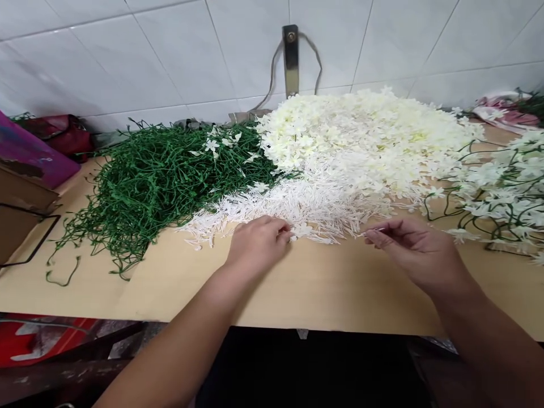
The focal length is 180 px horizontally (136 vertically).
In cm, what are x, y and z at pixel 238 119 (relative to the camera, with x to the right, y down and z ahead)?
(-9.3, -31.0, 49.5)

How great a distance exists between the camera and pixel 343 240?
281mm

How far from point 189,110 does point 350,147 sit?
0.483 meters

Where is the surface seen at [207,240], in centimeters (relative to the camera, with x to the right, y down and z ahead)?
(-11.3, 8.6, 31.0)

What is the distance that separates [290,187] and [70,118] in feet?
2.427

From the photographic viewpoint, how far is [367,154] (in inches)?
14.12

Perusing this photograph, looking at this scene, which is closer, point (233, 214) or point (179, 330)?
point (179, 330)

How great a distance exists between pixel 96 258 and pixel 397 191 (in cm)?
60.9

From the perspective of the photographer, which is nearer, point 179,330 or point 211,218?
point 179,330

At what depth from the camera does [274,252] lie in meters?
0.232

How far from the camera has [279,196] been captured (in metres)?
0.337

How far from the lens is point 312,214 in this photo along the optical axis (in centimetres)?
31.0

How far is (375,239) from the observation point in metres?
0.205

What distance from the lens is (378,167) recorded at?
0.341m

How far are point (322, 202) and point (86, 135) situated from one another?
78.1cm

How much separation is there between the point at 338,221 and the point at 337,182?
3.54 inches

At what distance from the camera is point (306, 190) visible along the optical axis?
317 millimetres

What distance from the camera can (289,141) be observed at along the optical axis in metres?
0.355

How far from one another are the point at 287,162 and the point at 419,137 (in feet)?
0.965

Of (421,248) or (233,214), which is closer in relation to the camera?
(421,248)

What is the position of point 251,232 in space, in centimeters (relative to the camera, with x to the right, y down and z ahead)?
(-2.8, 5.1, 23.5)
